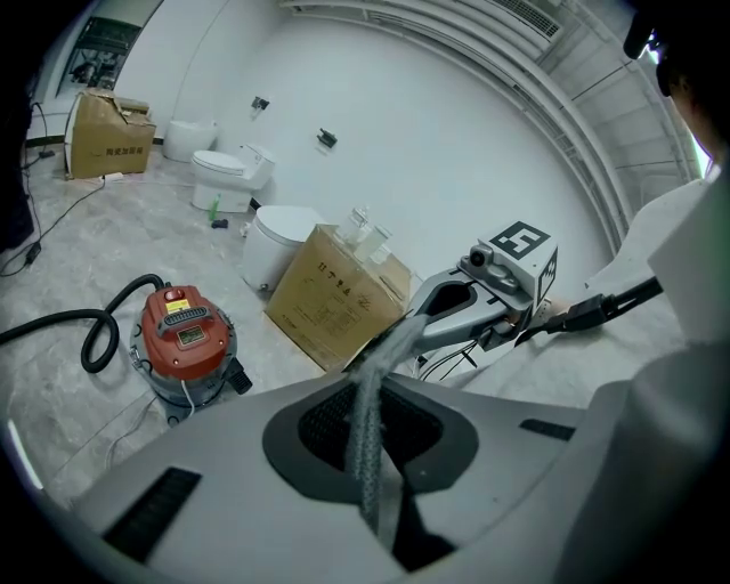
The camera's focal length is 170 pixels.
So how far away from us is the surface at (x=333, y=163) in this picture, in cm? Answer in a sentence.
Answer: The surface at (x=333, y=163) appears at a camera distance of 136.3 centimeters.
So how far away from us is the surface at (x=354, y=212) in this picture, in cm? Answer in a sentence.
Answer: The surface at (x=354, y=212) appears at a camera distance of 72.0 centimeters.
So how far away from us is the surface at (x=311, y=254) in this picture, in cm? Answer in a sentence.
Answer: The surface at (x=311, y=254) appears at a camera distance of 75.8 centimeters.
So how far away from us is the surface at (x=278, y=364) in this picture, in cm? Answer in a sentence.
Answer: The surface at (x=278, y=364) appears at a camera distance of 83.1 centimeters.
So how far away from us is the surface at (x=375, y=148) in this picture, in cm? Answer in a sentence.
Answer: The surface at (x=375, y=148) appears at a camera distance of 124.9 centimeters.
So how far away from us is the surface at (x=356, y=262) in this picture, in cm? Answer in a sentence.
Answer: The surface at (x=356, y=262) appears at a camera distance of 72.3 centimeters.
